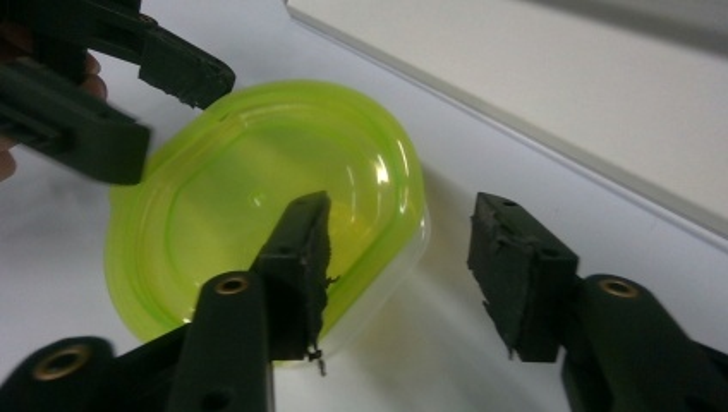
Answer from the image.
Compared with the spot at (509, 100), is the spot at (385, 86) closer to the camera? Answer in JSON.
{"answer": false}
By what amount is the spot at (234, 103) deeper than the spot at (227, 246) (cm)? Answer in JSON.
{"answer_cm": 3.4}
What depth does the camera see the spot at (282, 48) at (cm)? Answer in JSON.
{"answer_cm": 27.0}
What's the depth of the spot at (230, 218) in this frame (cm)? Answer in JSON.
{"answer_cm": 12.1}
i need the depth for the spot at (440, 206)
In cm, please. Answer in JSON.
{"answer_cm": 17.5}
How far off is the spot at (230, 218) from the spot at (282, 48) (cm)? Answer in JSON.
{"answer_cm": 19.1}
